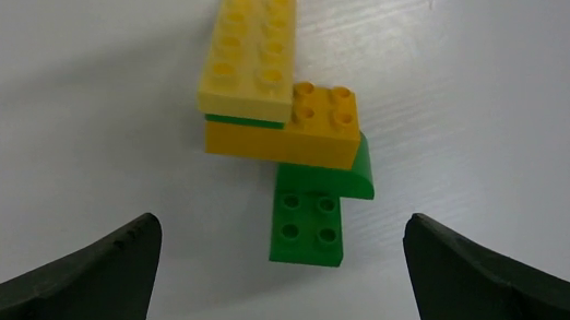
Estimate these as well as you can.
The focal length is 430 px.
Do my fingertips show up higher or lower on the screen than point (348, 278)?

higher

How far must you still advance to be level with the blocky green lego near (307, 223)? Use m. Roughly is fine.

approximately 0.02 metres

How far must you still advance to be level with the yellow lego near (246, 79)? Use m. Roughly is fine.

approximately 0.04 metres

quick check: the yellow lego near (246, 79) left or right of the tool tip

left

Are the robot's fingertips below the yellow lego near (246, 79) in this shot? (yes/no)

yes

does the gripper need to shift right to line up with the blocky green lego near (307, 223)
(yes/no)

yes

